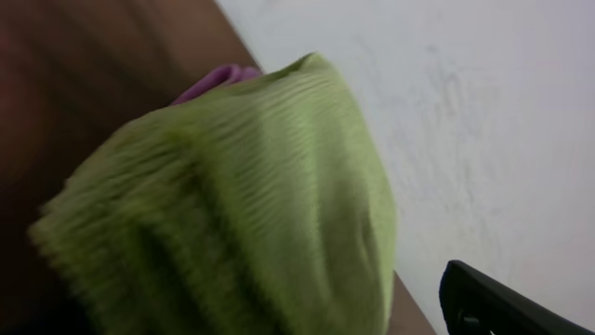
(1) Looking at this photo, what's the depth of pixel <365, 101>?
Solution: Pixel <365, 101> sits about 33.3 centimetres away.
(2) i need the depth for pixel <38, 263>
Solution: Close to 14.1 centimetres.
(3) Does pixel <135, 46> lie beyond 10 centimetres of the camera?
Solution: Yes
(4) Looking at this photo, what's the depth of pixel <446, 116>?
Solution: The depth is 31.9 centimetres.
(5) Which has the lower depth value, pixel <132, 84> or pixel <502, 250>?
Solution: It looks like pixel <132, 84> is nearer.
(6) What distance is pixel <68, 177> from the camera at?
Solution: Looks like 15.5 centimetres.
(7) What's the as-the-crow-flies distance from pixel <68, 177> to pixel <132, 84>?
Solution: Estimated: 7.0 centimetres.
